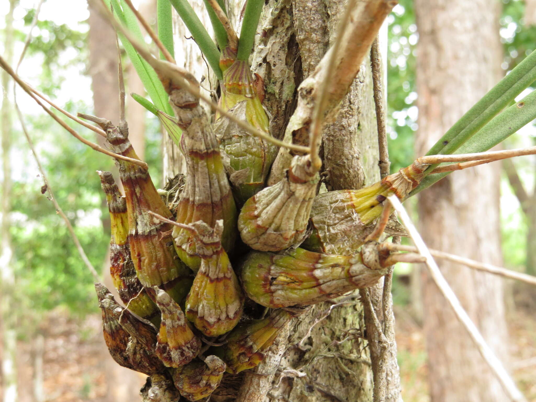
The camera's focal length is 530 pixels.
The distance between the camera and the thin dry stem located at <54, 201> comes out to 0.156 meters.
